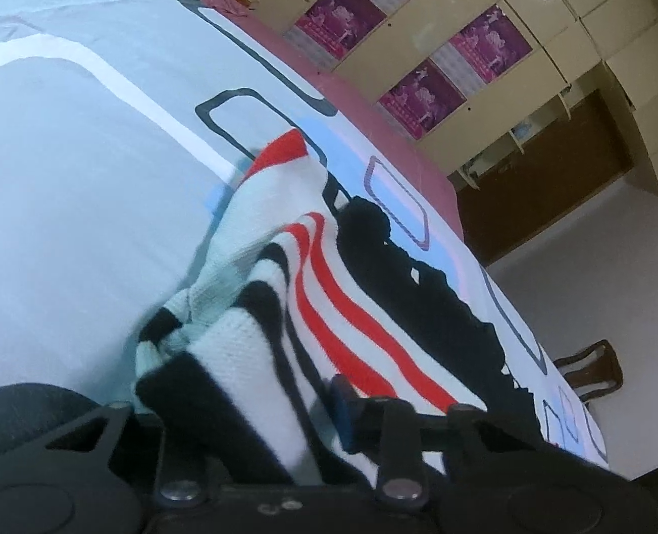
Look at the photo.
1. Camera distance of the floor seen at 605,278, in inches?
Its depth is about 92 in.
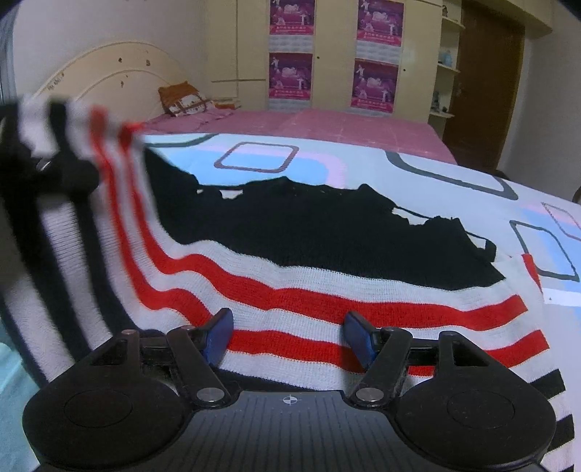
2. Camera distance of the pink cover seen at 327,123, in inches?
Its depth is about 55 in.
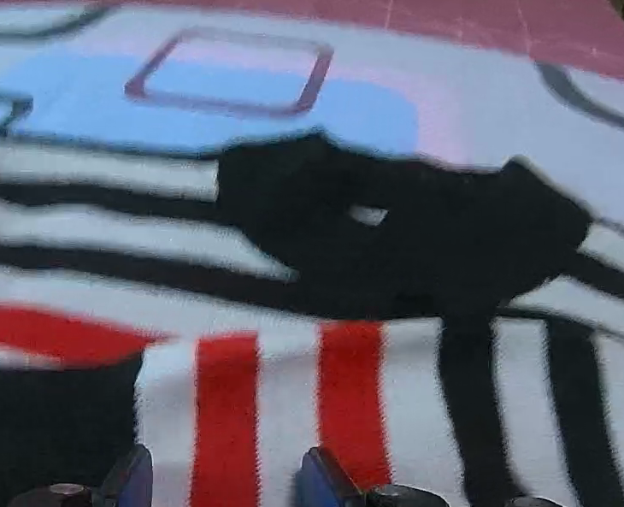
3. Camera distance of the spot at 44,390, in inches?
Its depth is about 7 in.
